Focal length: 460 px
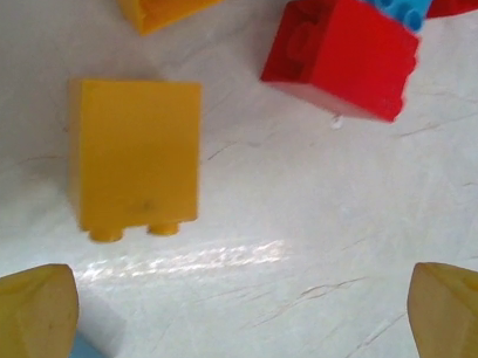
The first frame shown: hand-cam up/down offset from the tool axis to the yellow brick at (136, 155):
Up by 11 mm
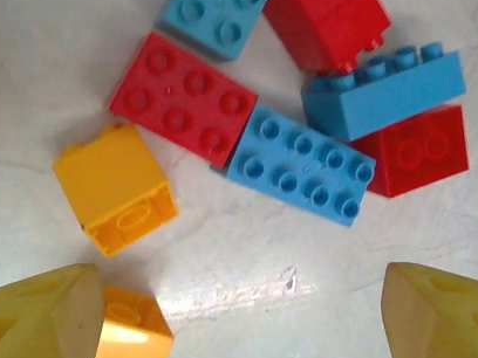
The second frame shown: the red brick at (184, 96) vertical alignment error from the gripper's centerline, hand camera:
Up by 5 mm
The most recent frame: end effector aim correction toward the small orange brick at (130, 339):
Left by 37 mm, down by 63 mm
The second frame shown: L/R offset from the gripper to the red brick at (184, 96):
Left by 20 mm
